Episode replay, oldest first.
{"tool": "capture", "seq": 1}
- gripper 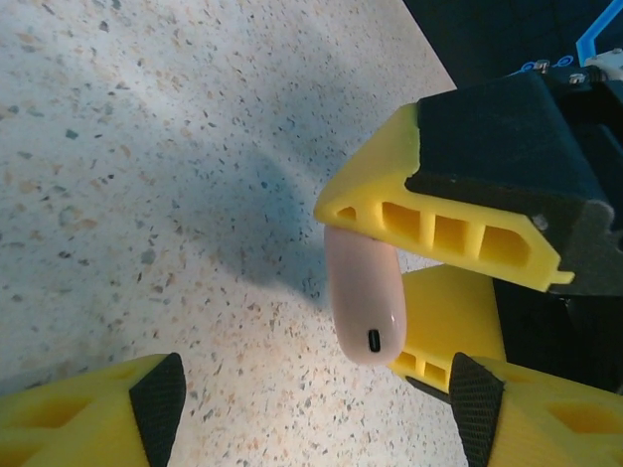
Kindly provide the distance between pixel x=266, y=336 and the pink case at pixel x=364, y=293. Roughly 5.7 cm.
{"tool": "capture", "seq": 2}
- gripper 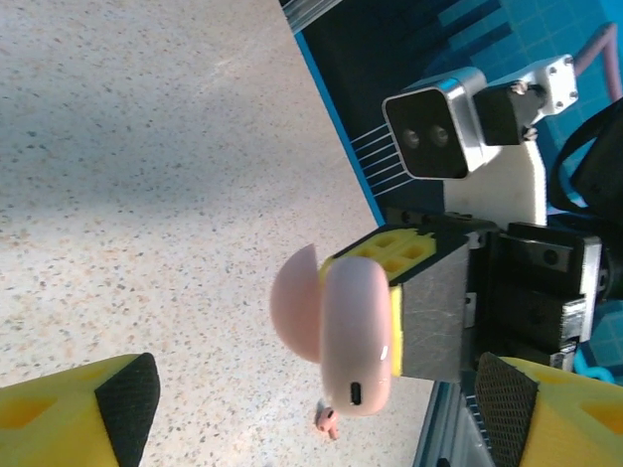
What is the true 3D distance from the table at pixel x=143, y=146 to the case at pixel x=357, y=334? I get 25.5 cm.
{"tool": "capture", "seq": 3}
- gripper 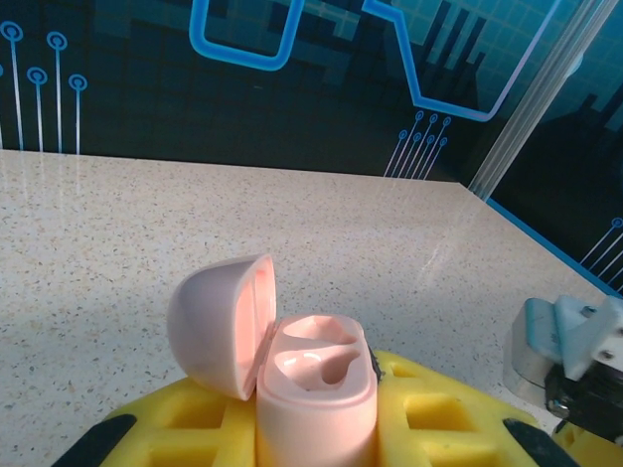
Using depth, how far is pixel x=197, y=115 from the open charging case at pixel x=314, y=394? 50.7 cm
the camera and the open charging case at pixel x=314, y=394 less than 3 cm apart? no
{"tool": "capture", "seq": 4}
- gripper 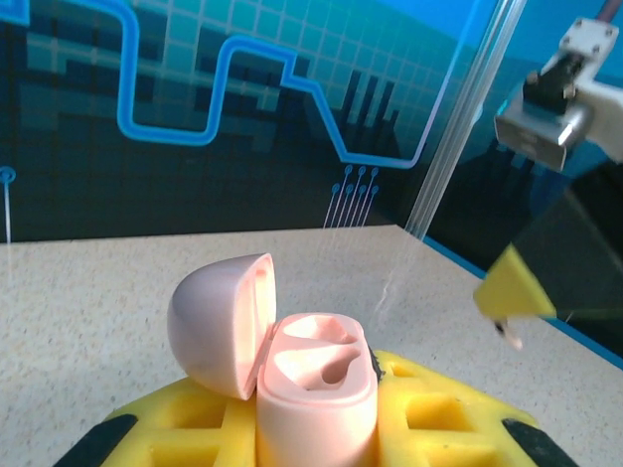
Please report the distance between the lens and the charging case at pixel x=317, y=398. 5.8 cm, roughly.
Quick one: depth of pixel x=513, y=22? Estimated at 74.5 cm.
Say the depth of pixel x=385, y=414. About 6.3 cm from the camera.
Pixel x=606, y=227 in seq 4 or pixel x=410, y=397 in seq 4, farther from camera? Looks like pixel x=606, y=227 in seq 4.
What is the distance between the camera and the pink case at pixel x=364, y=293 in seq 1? Approximately 10.1 cm.
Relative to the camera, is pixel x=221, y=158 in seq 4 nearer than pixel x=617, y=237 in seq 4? no
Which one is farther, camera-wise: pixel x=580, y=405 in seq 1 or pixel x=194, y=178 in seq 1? The farther one is pixel x=194, y=178 in seq 1.
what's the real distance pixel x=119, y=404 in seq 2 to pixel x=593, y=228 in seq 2 I get 22.7 cm.
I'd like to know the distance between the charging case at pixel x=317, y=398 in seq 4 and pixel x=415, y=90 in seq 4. 77.4 cm
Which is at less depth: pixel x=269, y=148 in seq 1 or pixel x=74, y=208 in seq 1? Going with pixel x=74, y=208 in seq 1.
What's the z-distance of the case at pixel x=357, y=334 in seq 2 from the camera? Approximately 11.2 cm.
